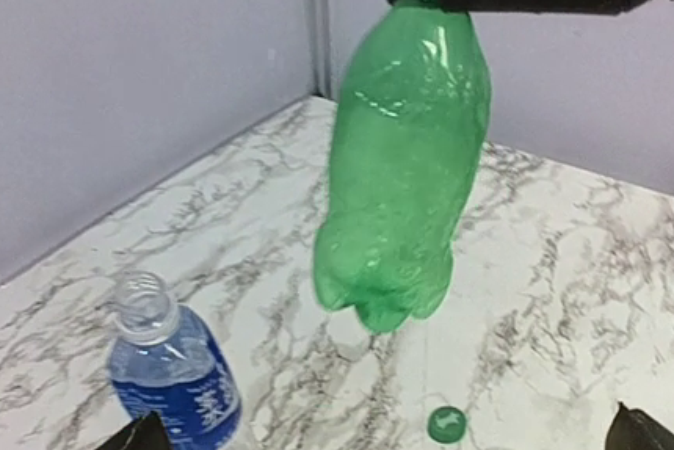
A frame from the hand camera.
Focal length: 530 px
Give your best guess for how wide the green bottle at (414, 94) is. [cm] Digits only.
Answer: 5.7
Estimate the distance from the camera to the green bottle at (414, 94). [cm] Digits only.
Answer: 18.7
